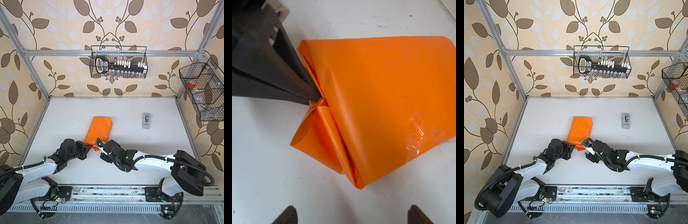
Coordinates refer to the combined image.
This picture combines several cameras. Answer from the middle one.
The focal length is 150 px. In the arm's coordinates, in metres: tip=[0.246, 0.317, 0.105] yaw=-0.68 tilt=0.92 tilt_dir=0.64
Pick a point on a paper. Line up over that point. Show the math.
Paper: pixel (401, 100)
Spot straight below the gripper: (325, 207)
Gap right in the picture ≈ 0.055 m
Gap up in the picture ≈ 0.093 m
Picture right, in the arm's axes = (cos(yaw), sin(yaw)) = (cos(-0.68), sin(-0.68)) = (0.778, -0.629)
Picture up, in the arm's axes = (-sin(yaw), cos(yaw)) = (0.629, 0.778)
Move = gap right * picture right + gap up * picture up = 0.055 * (0.778, -0.629) + 0.093 * (0.629, 0.778) = (0.101, 0.038) m
Target = tip + move = (0.246, 0.317) + (0.101, 0.038) = (0.347, 0.355) m
Length of the move = sqrt(0.101^2 + 0.038^2) = 0.108 m
Already lined up (within 0.02 m)? 0.108 >= 0.02, so no
